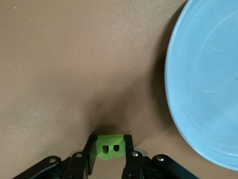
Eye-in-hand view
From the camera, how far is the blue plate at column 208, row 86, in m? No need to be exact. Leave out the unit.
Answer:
0.15
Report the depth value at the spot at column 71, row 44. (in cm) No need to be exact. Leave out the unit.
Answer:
14
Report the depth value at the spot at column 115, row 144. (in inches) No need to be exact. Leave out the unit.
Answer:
6
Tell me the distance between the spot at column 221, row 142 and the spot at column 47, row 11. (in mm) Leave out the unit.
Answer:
220
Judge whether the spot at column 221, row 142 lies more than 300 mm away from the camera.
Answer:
Nope.
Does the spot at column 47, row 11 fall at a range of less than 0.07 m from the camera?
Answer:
Nope.
